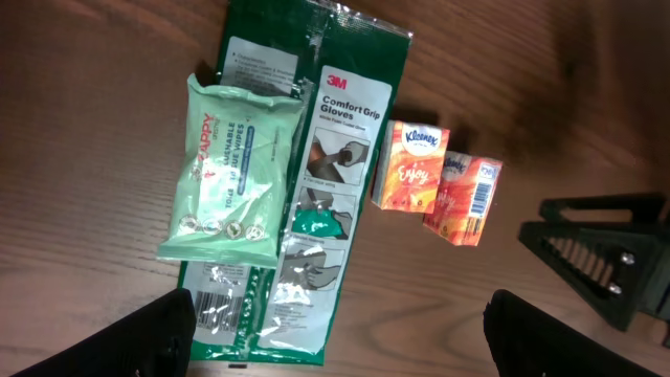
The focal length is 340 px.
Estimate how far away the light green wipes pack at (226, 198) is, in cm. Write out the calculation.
Physical span: about 12.5 cm
Opposite edges: (216, 261), (246, 90)
Span in pixels = sqrt((246 - 216)^2 + (261 - 90)^2) = 174 px
Depth = focal length * physical span / span in pixels = 340 * 12.5 / 174 = 24.4 cm
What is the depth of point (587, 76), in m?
0.343
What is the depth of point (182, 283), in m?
0.264
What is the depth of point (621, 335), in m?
0.455
